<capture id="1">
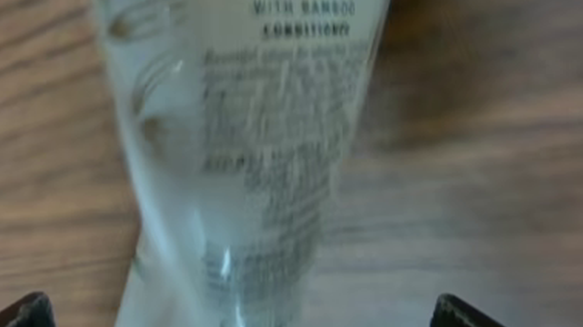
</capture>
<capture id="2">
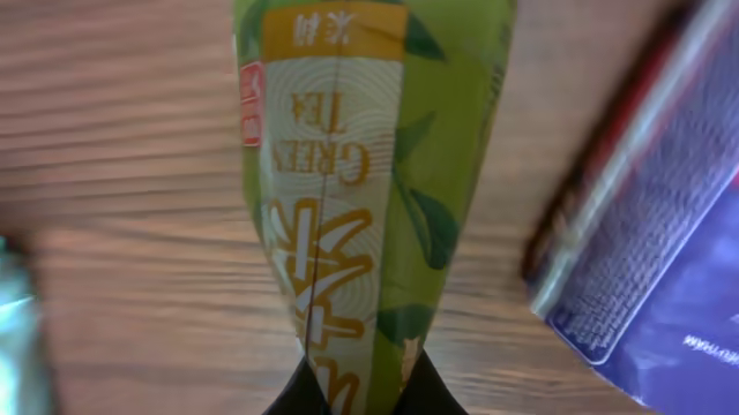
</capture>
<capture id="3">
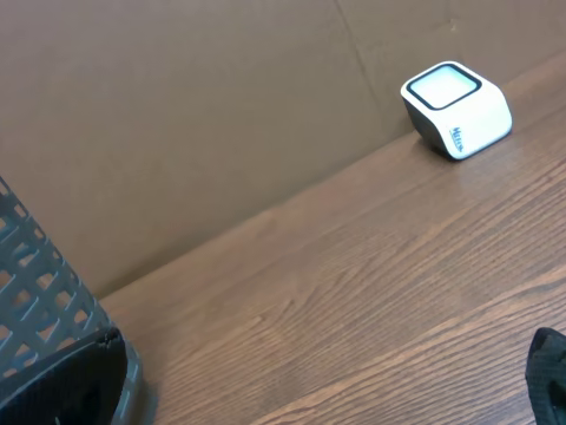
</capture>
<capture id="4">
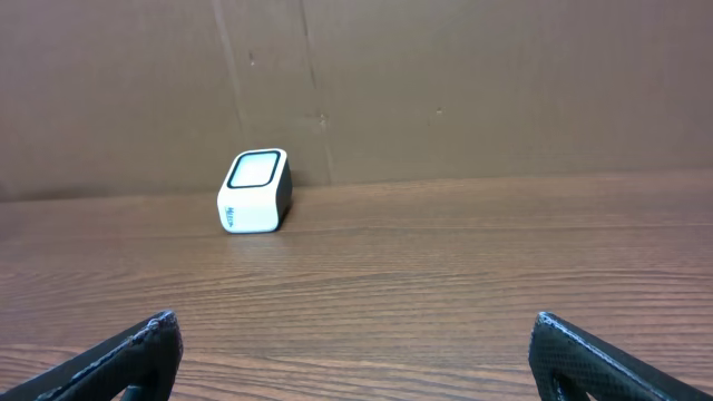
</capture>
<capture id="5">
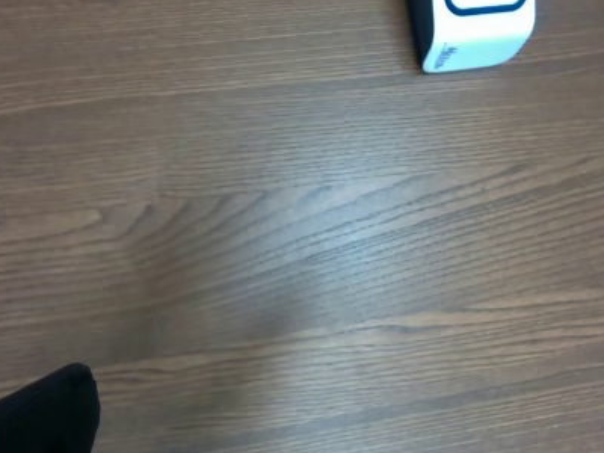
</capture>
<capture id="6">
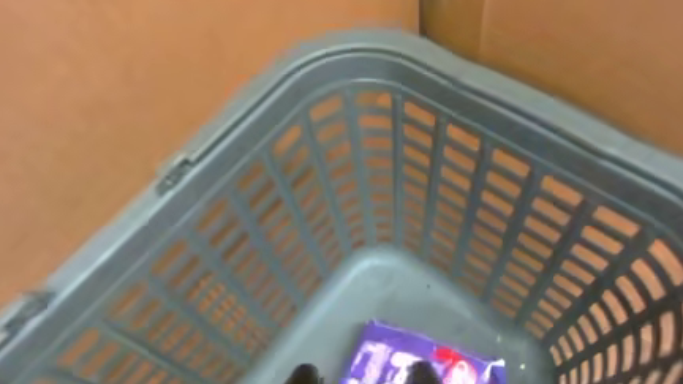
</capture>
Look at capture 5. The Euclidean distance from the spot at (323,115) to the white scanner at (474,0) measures 0.151 m.
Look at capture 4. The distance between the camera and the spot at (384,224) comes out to 0.508 m.
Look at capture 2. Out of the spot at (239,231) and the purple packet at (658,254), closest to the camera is the purple packet at (658,254).
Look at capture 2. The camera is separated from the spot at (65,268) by 0.160 m.
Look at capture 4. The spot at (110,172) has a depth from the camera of 0.750 m.
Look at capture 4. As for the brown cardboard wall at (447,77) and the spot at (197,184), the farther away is the spot at (197,184).
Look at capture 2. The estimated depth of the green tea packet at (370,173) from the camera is 0.069 m.
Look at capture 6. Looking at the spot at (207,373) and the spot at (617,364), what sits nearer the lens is the spot at (617,364).
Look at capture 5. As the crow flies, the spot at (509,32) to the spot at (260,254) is 0.271 m.
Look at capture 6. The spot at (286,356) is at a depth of 0.481 m.
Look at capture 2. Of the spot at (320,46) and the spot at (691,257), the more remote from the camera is the spot at (691,257).
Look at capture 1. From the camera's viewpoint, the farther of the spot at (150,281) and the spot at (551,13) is the spot at (150,281).
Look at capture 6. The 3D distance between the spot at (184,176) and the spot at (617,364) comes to 0.300 m.
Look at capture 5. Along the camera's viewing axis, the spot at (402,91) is 0.429 m out.
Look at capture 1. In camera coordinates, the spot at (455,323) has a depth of 0.088 m.
